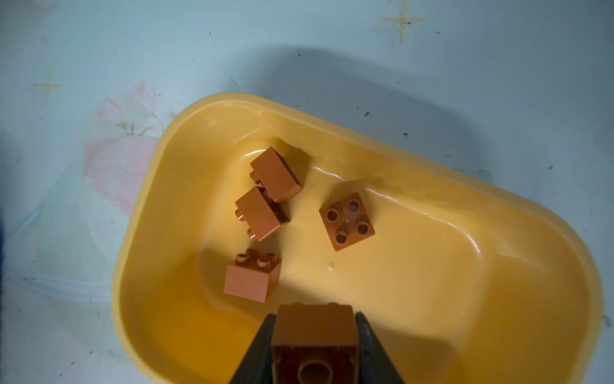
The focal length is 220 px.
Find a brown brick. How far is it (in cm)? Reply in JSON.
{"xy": [314, 333], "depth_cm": 7.3}
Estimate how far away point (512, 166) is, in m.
0.172
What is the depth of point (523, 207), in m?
0.104
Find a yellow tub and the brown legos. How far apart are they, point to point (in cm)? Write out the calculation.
Yellow tub: pixel (431, 282), depth ≈ 17.4 cm
Brown legos: pixel (346, 221), depth ≈ 16.1 cm
Offset in the image plane ≈ 8.5 cm
Depth offset = 17.4 - 16.1 = 1.3 cm
Distance = √(offset in the image plane² + depth offset²) = √(8.5² + 1.3²) = 8.6 cm
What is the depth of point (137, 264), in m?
0.128
